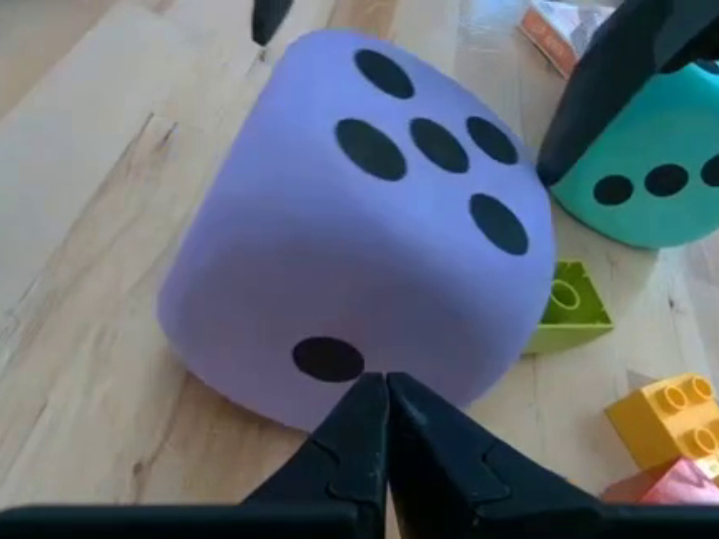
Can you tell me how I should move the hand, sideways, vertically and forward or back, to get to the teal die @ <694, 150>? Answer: 13.7 centimeters to the right, 4.0 centimeters up and 13.6 centimeters forward.
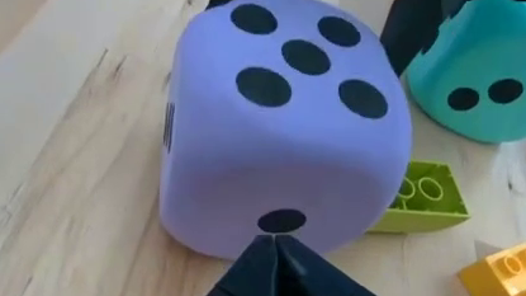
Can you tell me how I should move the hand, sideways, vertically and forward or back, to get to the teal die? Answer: 13.6 centimeters to the right, 4.1 centimeters up and 13.0 centimeters forward.
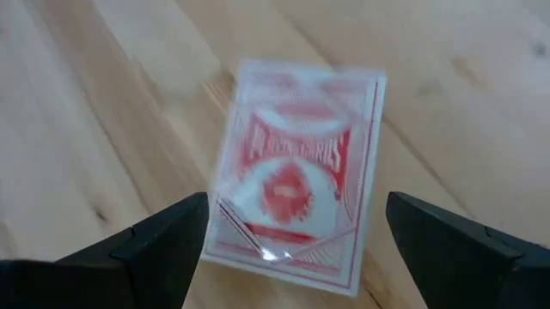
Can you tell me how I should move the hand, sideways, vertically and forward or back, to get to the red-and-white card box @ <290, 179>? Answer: 0.4 centimeters to the left, 0.6 centimeters up and 1.2 centimeters forward.
